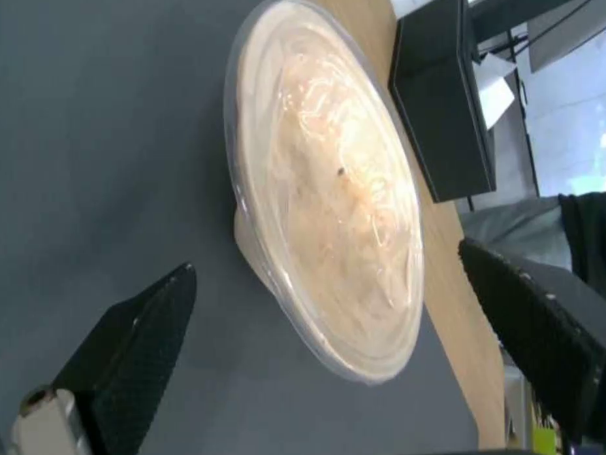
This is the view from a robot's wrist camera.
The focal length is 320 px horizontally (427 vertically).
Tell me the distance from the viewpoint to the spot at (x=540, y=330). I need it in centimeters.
8.0
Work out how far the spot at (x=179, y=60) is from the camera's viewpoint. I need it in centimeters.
17.2
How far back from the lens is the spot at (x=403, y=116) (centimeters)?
43.3
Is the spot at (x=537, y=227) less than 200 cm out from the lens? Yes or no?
Yes
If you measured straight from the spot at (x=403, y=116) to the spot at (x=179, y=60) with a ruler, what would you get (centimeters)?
33.5
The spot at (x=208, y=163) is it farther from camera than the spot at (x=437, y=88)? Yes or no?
No
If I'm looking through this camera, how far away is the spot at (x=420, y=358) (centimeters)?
41.5
